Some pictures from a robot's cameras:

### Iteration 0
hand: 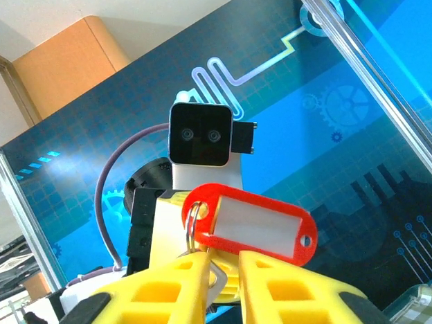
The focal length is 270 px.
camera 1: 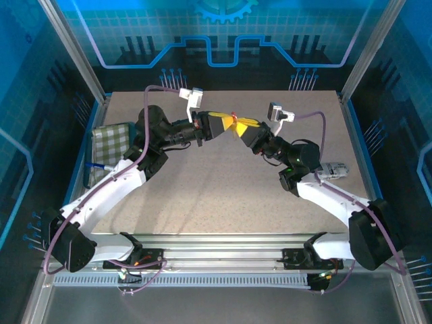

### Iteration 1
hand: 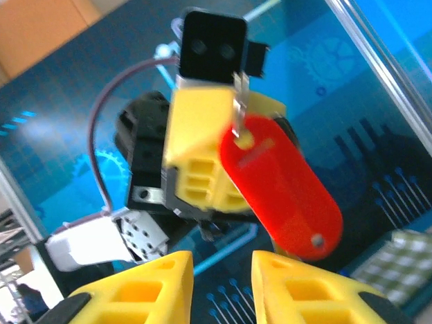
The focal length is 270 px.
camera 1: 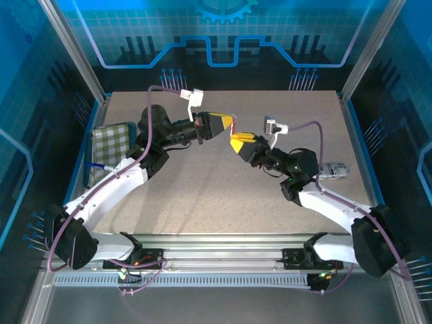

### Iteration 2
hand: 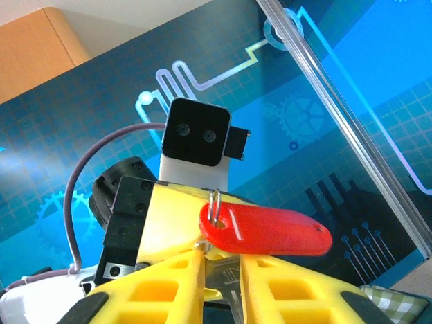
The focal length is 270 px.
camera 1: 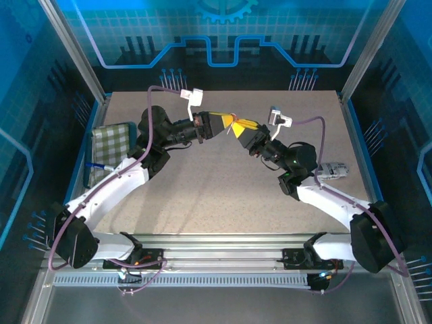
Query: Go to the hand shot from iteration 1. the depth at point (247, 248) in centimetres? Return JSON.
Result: {"estimate_cm": 72.6}
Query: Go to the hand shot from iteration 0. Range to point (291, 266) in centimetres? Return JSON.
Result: {"estimate_cm": 7.7}
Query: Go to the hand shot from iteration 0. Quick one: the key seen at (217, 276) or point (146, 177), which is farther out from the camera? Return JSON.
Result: {"estimate": "point (146, 177)"}
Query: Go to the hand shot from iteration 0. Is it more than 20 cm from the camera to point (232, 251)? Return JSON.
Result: {"estimate": false}
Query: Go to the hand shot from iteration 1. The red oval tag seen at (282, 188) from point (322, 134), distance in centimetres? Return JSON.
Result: {"estimate_cm": 70.1}
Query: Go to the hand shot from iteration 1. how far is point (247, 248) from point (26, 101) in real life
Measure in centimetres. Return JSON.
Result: {"estimate_cm": 73.1}
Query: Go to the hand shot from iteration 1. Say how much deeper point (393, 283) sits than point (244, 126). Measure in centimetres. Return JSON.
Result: {"estimate_cm": 45.6}
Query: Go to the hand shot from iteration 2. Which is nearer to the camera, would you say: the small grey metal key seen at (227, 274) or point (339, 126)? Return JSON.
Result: {"estimate": "small grey metal key seen at (227, 274)"}
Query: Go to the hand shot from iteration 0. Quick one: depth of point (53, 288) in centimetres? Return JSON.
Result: {"estimate_cm": 70.6}
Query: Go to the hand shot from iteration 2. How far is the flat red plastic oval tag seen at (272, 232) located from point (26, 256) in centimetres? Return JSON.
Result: {"estimate_cm": 80.3}
